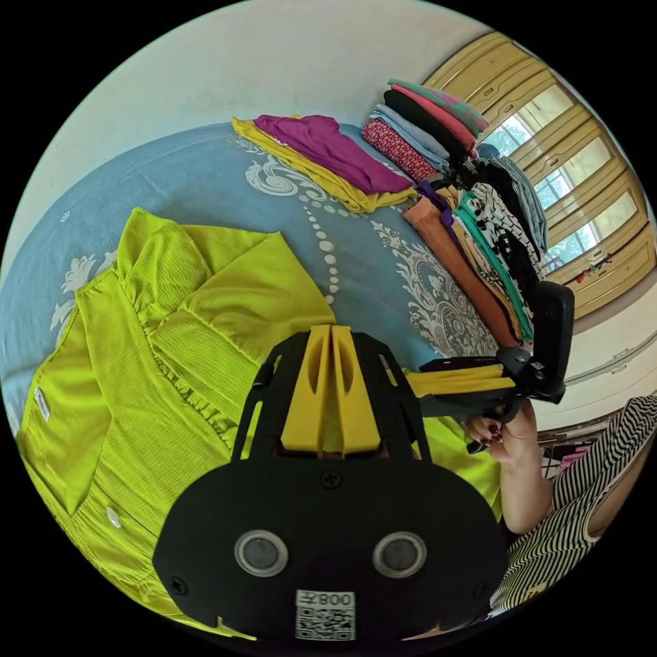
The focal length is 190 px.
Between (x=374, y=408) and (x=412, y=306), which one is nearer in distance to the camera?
(x=374, y=408)

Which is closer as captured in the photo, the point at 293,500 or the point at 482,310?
the point at 293,500

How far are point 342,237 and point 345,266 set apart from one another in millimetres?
57

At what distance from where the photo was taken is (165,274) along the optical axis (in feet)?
0.419

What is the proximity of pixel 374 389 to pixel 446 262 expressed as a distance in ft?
1.409

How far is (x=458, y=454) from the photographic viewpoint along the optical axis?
219 mm

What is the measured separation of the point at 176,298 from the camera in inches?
5.28

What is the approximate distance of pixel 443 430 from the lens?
218 millimetres

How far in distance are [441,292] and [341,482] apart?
39.5 cm

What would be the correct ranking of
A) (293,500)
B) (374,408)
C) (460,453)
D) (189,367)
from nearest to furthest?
(293,500) → (374,408) → (189,367) → (460,453)

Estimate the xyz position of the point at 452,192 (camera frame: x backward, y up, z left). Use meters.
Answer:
(-0.424, 0.437, -0.380)

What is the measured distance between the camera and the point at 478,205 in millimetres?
320

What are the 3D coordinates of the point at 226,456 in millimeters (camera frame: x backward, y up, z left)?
(-127, -102, 86)

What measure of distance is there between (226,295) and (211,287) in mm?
17

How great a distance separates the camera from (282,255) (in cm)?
20.4

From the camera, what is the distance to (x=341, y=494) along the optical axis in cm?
4.3

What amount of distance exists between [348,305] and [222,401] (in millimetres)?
172

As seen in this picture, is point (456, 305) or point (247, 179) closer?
point (247, 179)

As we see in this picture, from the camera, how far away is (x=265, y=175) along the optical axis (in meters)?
0.252

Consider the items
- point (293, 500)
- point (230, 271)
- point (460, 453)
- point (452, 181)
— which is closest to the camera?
point (293, 500)

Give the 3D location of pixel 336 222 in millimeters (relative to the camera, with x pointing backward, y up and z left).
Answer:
(-280, 180, -11)

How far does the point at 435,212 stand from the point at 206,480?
1.674ft

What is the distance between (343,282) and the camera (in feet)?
0.797
